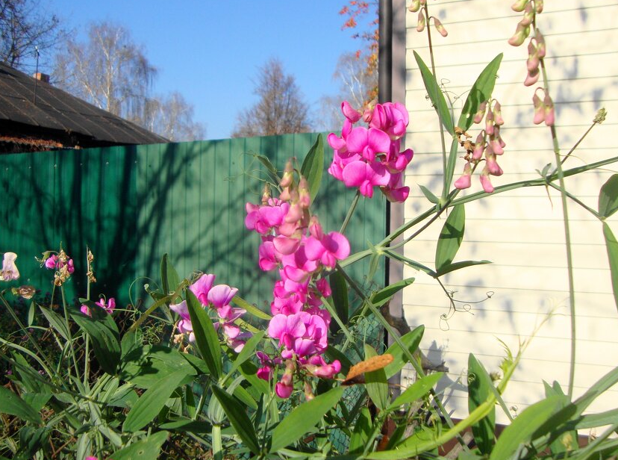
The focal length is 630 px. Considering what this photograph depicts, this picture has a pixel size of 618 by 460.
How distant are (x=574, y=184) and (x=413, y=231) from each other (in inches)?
32.6

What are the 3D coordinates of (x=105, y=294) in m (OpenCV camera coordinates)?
(-1.63, 0.52, 5.00)

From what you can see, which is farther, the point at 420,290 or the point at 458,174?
the point at 458,174

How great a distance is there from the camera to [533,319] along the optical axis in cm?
330

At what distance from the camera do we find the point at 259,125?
3737 cm

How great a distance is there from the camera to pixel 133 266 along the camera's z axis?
200 inches

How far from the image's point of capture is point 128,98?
42955 mm

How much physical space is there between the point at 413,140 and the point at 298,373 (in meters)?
2.88

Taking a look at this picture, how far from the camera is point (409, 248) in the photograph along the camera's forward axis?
11.3 feet

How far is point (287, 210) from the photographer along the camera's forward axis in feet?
2.12

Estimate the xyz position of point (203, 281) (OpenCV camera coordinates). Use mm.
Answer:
(-147, 72, 866)

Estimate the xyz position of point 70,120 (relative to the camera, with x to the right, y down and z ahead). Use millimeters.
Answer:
(-4526, -2075, 11781)

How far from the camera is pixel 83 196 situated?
5421mm

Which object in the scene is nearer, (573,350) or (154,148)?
(573,350)

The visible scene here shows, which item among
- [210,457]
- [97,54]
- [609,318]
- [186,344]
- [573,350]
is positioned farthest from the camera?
[97,54]

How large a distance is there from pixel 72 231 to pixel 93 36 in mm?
39937

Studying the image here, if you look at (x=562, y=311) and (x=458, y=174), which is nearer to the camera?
(x=562, y=311)

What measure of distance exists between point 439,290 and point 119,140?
10.2 meters

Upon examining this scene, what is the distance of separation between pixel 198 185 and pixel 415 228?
196cm

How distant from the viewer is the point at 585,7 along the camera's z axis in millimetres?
3209

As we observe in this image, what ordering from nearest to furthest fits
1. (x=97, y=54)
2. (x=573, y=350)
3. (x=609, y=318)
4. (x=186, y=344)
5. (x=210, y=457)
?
(x=573, y=350) < (x=210, y=457) < (x=186, y=344) < (x=609, y=318) < (x=97, y=54)

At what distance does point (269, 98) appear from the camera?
37.7 metres

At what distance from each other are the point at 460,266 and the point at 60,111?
1260 centimetres
